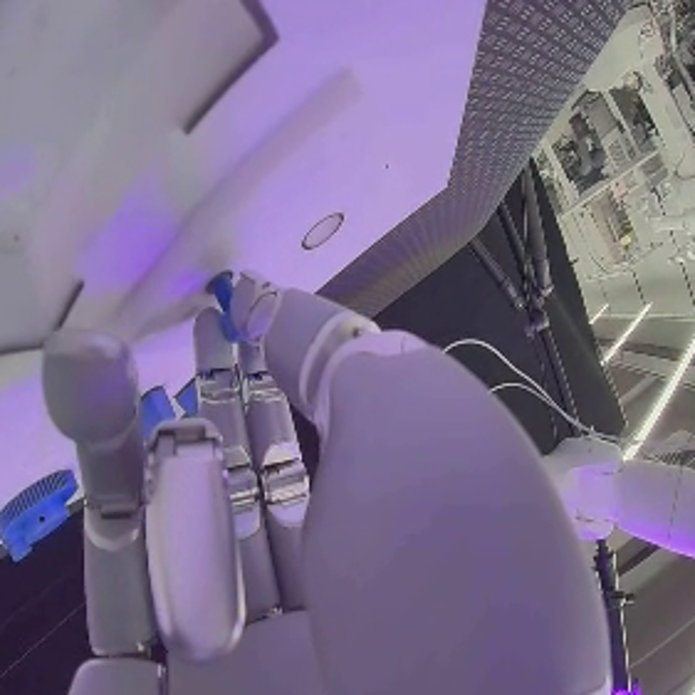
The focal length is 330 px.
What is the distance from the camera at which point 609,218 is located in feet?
8.15

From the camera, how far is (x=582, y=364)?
125.0cm

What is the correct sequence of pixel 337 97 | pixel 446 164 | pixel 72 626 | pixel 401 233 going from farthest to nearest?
pixel 72 626, pixel 401 233, pixel 446 164, pixel 337 97

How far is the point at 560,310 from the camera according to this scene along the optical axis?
122.8cm

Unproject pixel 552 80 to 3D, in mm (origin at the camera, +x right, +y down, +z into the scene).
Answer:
(120, -131, 157)

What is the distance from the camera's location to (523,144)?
236mm

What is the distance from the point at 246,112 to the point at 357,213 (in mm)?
109

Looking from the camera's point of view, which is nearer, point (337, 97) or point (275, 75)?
point (275, 75)

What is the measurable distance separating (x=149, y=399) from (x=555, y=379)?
2.301 feet

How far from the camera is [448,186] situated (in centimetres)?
24.0

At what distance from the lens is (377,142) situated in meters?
0.12

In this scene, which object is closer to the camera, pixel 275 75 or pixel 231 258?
pixel 275 75

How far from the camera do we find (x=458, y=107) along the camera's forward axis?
0.14 m

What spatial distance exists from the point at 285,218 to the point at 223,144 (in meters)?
0.05

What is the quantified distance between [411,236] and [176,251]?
24.6cm

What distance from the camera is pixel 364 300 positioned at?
0.45 metres

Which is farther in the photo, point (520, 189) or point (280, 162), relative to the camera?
point (520, 189)

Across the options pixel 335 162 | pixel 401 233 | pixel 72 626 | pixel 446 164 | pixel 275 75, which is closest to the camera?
pixel 275 75

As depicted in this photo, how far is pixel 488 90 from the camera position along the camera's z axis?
0.14m

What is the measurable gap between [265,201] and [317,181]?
0.077ft

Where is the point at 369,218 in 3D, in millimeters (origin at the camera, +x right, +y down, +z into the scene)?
(13, -61, 193)

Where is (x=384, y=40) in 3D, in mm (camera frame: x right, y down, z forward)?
(10, -68, 79)

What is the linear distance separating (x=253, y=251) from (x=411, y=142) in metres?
0.08
